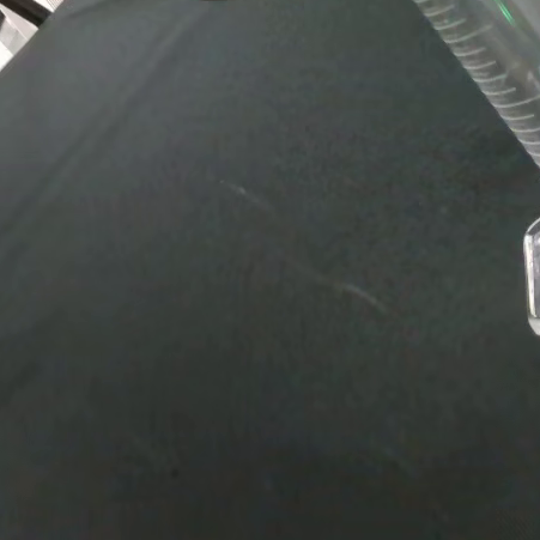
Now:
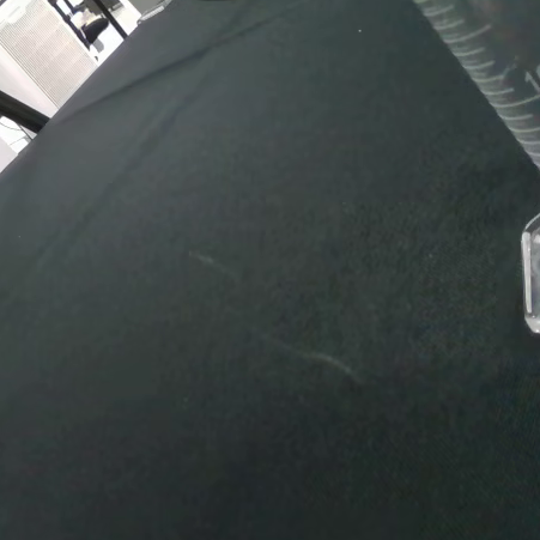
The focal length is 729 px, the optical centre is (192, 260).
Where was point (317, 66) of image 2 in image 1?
[338, 4]
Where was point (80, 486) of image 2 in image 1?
[139, 380]
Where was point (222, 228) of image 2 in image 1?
[250, 160]
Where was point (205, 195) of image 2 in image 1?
[231, 125]
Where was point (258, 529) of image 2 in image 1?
[301, 421]
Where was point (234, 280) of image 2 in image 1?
[266, 213]
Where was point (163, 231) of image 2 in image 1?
[191, 156]
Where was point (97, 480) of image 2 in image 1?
[154, 376]
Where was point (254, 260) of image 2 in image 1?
[284, 196]
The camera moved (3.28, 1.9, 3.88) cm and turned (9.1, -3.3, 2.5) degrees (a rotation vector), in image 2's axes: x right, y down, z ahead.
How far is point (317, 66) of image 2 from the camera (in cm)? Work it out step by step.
Match in image 1: (338, 4)
Lens distortion: small
Without the rotation = (338, 4) rotated by (-9.1, 3.3, -2.5) degrees = (367, 119)
Shift in y = 119 - 66 = 53 px
Pixels from centre = 119 - 260 = -141 px
Depth = (focal length · move down - pixels from centre · move ahead) / shift = (729 · 1.9 - (-141) · 3.88) / 53 = (1385.1 - (-547.08)) / 53 = 1932.18 / 53 = 36.5 cm
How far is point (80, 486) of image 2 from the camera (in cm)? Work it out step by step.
Match in image 1: (139, 380)
Lens distortion: small
Without the rotation = (139, 380) rotated by (-9.1, 3.3, -2.5) degrees = (188, 504)
Shift in x = 188 - 80 = 108 px
Pixels from centre = 188 - 192 = -4 px
Depth = (focal length · move right - pixels from centre · move ahead) / shift = (729 · 3.28 - (-4) · 3.88) / 108 = (2391.12 - (-15.52)) / 108 = 2406.64 / 108 = 22.3 cm
